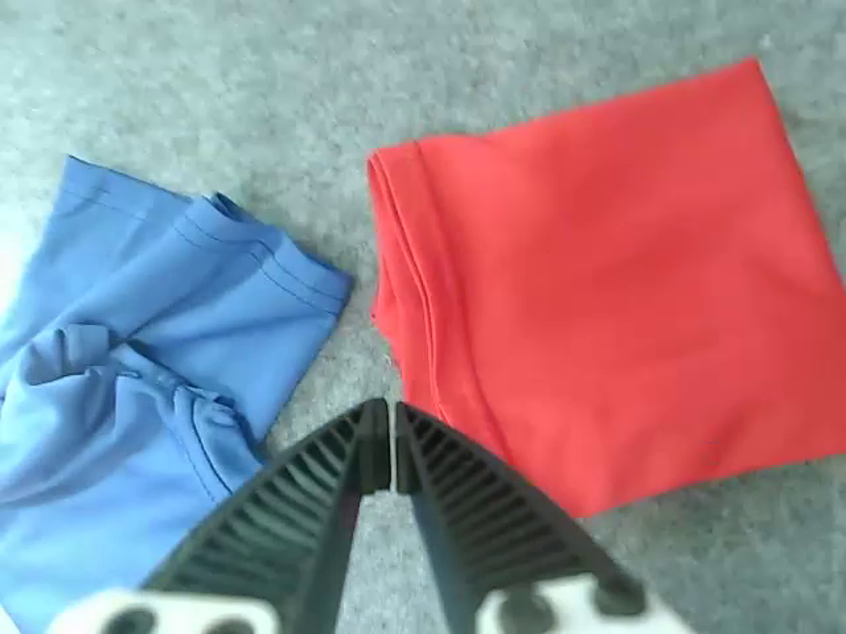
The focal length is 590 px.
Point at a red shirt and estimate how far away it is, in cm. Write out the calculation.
Location: (595, 278)
Endpoints: (393, 355), (827, 247)
Span in pixels = sqrt((827 - 393)**2 + (355 - 247)**2) = 447 px
Real span ~ 16.8 cm
Depth = focal length * real span / span in pixels = 590 * 16.8 / 447 = 22.2 cm
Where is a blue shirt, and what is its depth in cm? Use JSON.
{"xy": [147, 342], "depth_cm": 27.7}
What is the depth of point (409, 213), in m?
0.234
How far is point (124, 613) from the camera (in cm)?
7.1
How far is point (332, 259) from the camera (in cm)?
27.8
